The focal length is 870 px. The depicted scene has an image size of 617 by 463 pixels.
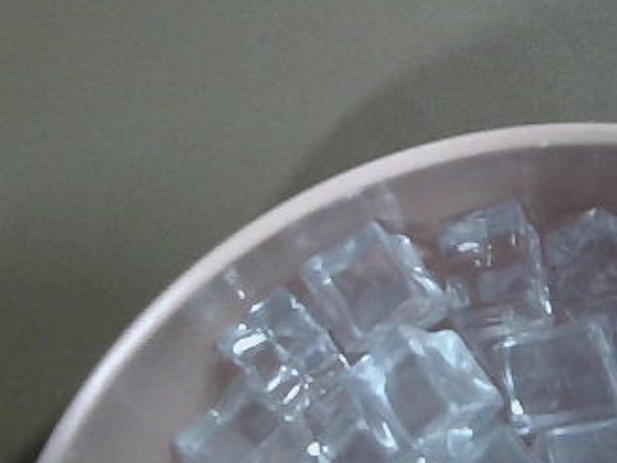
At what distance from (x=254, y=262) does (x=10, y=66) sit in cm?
12.1

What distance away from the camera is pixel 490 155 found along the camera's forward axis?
140mm

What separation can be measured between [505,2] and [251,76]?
0.071 meters

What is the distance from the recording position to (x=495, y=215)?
189 millimetres

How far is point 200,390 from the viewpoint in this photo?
194mm

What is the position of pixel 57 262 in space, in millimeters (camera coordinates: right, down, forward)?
(-68, 8, 244)

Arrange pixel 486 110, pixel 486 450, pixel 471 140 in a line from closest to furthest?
pixel 471 140 → pixel 486 450 → pixel 486 110

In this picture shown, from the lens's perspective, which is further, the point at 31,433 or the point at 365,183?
the point at 31,433

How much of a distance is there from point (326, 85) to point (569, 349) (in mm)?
96

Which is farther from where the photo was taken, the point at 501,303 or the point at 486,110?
the point at 486,110

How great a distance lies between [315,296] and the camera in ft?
0.608

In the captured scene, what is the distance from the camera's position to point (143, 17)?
0.237 metres

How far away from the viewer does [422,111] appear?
9.17 inches

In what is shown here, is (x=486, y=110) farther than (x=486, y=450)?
Yes

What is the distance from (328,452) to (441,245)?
5.2 cm

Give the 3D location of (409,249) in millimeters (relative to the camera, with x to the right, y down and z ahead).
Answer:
(22, 4, 188)

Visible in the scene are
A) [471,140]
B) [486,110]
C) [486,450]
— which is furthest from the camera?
[486,110]

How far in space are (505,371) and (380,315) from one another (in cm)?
3.1

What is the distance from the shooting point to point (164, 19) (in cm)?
23.7

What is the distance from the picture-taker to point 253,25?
235 millimetres

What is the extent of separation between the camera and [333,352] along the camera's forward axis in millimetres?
187

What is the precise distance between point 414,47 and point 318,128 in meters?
0.034

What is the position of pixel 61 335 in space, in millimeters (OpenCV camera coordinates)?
(-67, 28, 246)
